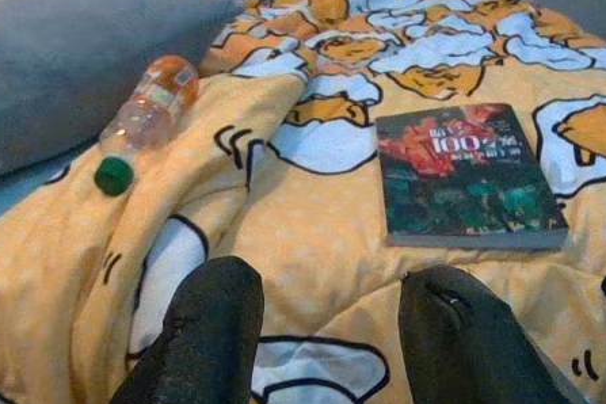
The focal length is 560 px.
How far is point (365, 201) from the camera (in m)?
0.511
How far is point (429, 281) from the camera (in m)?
0.090
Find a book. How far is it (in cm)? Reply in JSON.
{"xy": [465, 174], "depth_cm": 51.9}
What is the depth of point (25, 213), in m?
0.523
